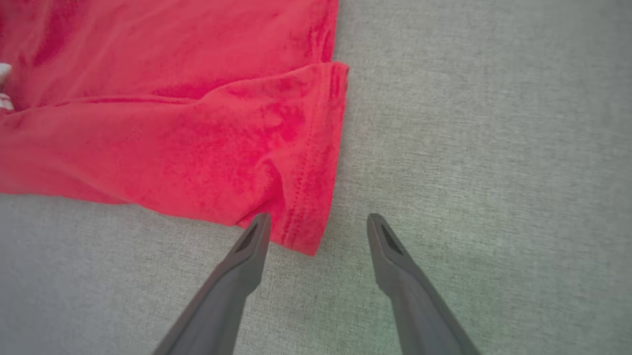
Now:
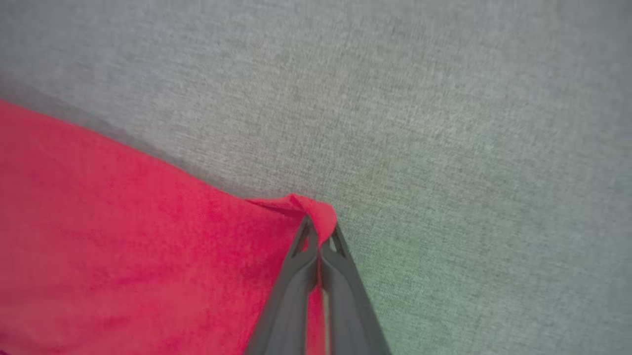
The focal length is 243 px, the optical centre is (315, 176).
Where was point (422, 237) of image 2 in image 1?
[426, 29]
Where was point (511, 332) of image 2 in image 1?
[516, 80]
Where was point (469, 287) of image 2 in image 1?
[470, 53]
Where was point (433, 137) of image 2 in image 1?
out of view
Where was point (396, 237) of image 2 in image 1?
[408, 32]
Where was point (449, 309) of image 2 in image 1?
[460, 69]
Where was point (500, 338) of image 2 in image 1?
[509, 85]
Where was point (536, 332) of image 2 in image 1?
[537, 79]
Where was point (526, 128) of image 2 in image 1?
out of view
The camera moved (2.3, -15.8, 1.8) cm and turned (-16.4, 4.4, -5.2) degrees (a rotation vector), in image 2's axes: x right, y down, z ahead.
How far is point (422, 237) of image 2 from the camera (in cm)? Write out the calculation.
Same point in image 1: (426, 29)
Lens distortion: small
Without the rotation = (426, 29) rotated by (16.4, -4.4, 5.2) degrees = (447, -67)
Parallax in y = -67 - 237 = -304 px
Pixels from centre = -67 - 176 = -243 px
Depth = (focal length × move down - pixels from centre × move ahead) / parallax = (243 × (-15.8) - (-243) × 1.8) / (-304) = (-3839.4 - (-437.4)) / (-304) = -3402 / (-304) = 11.2 cm
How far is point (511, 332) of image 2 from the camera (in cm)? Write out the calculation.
Same point in image 1: (516, 80)
Lens distortion: too large to triangulate
Depth by eye ≈ 10.9 cm
